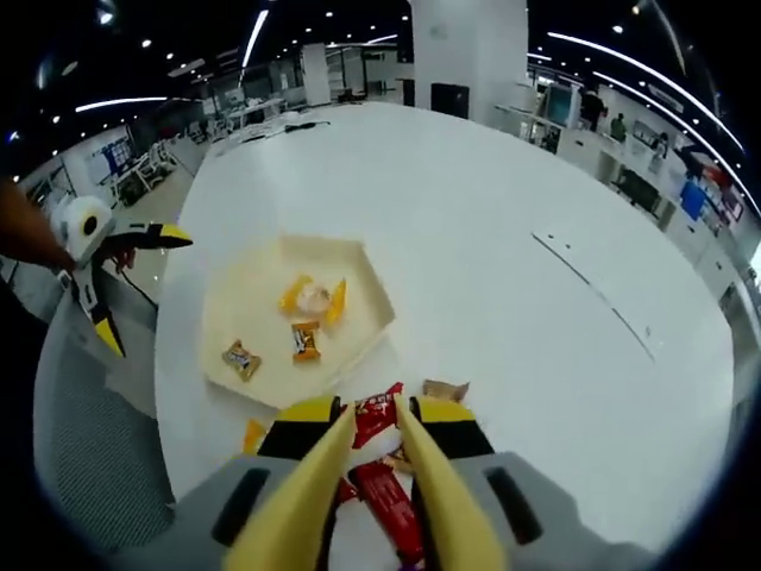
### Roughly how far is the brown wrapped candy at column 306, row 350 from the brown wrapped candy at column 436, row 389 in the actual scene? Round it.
12 centimeters

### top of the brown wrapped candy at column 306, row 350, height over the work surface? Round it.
2 centimeters

